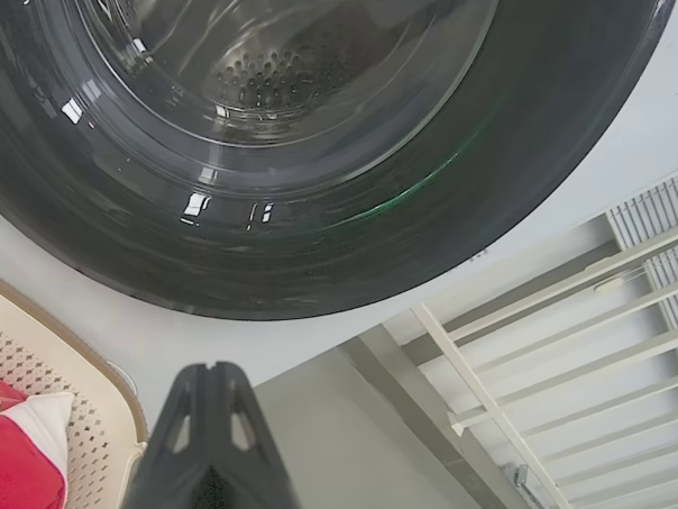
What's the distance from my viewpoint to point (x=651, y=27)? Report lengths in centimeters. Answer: approx. 38.3 centimeters
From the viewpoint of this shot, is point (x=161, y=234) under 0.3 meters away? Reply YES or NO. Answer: NO
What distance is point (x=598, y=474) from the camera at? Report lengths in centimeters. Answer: approx. 223.9 centimeters
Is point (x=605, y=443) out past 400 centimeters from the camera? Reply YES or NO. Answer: NO
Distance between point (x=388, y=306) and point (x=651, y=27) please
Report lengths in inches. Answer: approx. 10.4 inches
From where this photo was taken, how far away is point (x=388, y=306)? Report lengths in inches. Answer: approx. 20.4 inches
